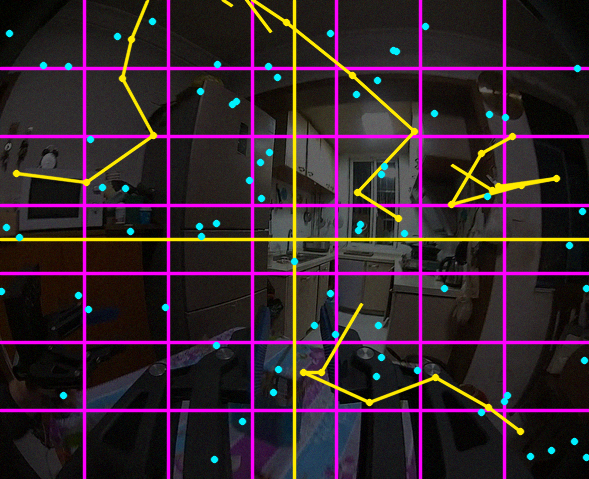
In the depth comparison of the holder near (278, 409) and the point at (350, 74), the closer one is the holder near (278, 409).
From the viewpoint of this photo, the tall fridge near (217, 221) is 0.97 meters away.
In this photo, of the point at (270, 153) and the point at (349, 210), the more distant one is the point at (349, 210).
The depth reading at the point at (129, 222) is 0.79 meters.
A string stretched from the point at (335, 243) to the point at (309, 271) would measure 1.49 meters.
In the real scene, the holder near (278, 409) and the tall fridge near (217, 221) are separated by 0.83 meters, point to point.
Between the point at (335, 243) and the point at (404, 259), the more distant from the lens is the point at (335, 243).
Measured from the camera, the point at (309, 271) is 2.08 meters away.
